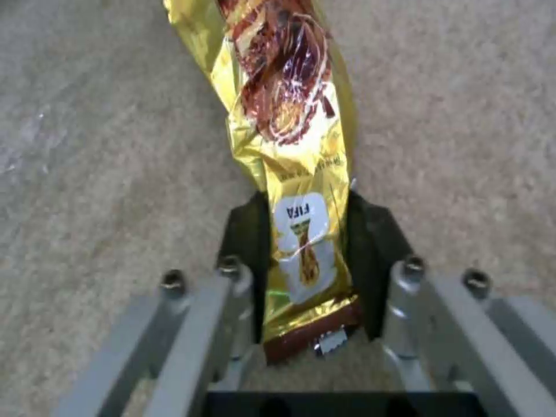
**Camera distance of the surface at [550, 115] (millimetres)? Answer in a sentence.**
From the viewpoint of this photo, the surface at [550, 115] is 116 mm away.

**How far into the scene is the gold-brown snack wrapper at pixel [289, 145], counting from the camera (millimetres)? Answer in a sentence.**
In this image, the depth of the gold-brown snack wrapper at pixel [289, 145] is roughly 107 mm.

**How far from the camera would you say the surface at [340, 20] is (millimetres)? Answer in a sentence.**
Relative to the camera, the surface at [340, 20] sits at a depth of 170 mm.

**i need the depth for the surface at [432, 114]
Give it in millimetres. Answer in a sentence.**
Relative to the camera, the surface at [432, 114] sits at a depth of 132 mm.

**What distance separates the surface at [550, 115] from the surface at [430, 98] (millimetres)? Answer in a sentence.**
The vector from the surface at [550, 115] to the surface at [430, 98] has a length of 45 mm.

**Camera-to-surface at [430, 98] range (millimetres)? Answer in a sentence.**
From the lens, the surface at [430, 98] is about 135 mm away.

